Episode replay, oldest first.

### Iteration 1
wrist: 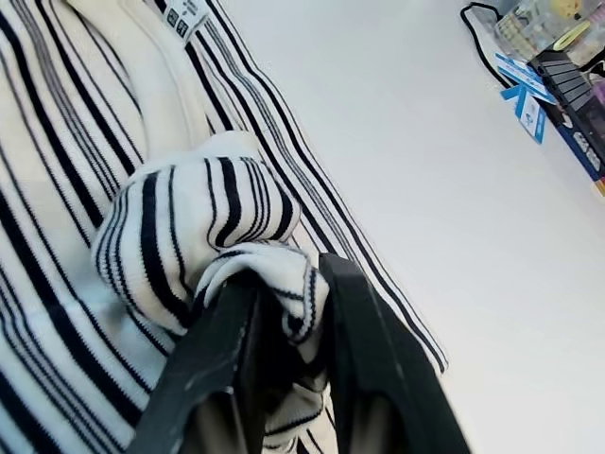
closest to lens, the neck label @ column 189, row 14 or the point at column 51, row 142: point at column 51, row 142
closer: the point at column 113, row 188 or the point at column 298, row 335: point at column 298, row 335
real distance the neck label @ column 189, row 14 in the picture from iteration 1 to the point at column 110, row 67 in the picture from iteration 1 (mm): 61

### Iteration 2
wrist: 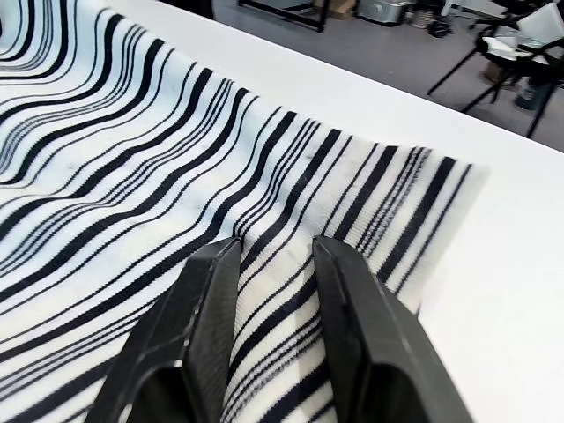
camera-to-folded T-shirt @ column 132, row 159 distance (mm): 123
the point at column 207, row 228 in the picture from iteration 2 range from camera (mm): 108
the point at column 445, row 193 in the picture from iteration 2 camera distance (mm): 91
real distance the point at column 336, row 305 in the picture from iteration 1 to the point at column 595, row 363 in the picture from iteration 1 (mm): 307
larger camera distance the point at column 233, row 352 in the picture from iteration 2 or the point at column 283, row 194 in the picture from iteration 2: point at column 283, row 194 in the picture from iteration 2
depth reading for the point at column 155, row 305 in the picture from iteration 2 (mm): 62
